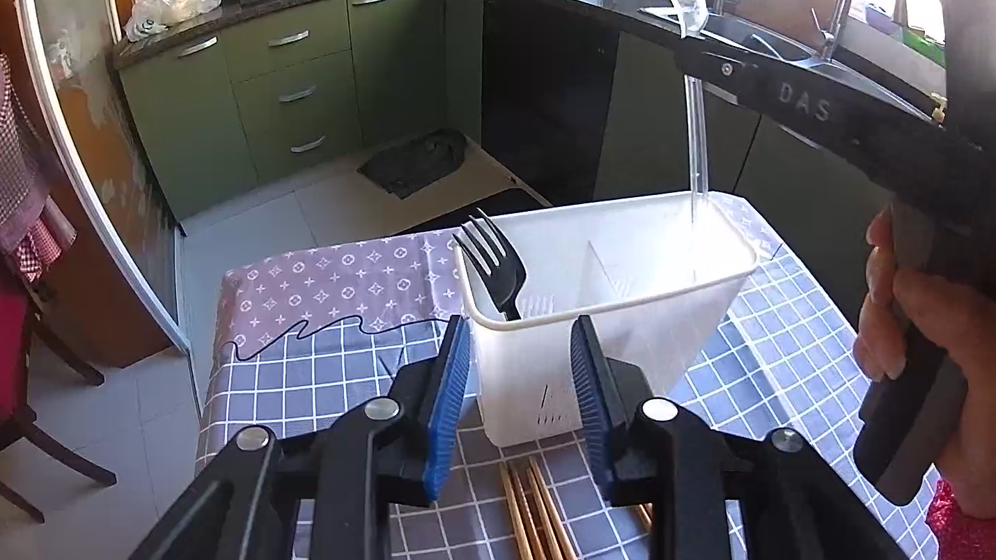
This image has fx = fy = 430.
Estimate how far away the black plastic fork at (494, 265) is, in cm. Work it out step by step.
True span ≈ 2.0 cm
Endpoints: (479, 275), (516, 252)
Span in the image = √((516 - 479)² + (275 - 252)²) = 44 px
Depth = focal length × true span / span in the image = 430 × 2.0 / 44 = 19.5 cm
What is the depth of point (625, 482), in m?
0.07
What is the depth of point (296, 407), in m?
0.27
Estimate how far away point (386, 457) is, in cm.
6.8
